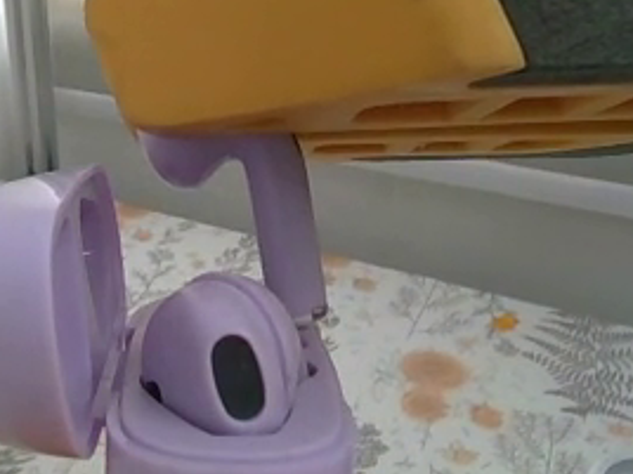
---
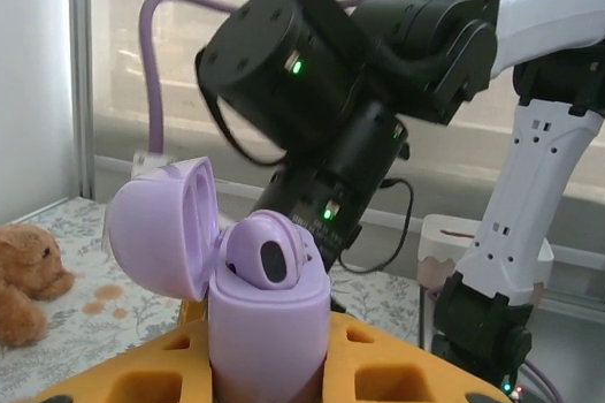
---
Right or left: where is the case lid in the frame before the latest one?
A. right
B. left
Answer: B
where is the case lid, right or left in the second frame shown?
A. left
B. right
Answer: A
